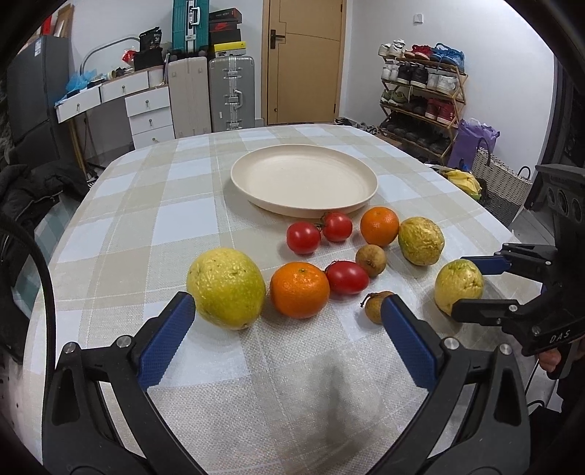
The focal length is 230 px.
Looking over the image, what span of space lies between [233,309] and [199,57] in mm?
1789

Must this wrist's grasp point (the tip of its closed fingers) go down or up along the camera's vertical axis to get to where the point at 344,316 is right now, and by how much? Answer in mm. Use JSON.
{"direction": "down", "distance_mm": 35}

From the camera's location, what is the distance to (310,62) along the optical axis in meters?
1.945

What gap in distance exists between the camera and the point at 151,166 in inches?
14.94

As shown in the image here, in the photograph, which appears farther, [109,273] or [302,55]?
[302,55]

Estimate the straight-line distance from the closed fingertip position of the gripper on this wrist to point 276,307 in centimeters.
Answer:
3.1

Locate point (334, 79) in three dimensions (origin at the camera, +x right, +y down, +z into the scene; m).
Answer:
(0.565, -1.734, 2.169)

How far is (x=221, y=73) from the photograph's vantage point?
1324 mm

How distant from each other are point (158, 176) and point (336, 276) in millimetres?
340

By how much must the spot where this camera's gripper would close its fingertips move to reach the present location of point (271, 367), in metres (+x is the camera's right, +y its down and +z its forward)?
(-0.010, 0.061, 0.001)

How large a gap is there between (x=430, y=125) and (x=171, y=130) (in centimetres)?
204.2

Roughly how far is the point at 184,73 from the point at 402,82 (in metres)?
1.592

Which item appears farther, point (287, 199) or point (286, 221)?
point (287, 199)

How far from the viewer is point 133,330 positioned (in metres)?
0.139

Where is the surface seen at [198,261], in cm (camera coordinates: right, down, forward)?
(-5.7, 2.2, 13.7)

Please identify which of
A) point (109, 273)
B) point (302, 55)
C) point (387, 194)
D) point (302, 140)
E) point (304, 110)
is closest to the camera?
point (109, 273)

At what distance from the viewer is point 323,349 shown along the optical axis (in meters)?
0.143

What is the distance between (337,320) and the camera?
0.162m

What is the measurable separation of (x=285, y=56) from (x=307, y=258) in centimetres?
240.9

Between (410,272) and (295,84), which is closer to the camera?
(410,272)

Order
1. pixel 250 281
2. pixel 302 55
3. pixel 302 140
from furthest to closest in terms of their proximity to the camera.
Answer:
pixel 302 55 → pixel 302 140 → pixel 250 281

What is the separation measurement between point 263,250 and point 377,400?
0.550ft

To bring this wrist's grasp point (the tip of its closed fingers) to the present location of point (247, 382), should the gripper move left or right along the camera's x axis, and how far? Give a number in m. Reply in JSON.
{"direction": "left", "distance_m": 0.026}

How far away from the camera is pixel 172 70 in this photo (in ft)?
3.823

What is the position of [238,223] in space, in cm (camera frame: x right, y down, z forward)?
(-5.4, -0.5, 25.1)

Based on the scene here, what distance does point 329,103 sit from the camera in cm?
235.2

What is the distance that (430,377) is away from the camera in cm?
5.8
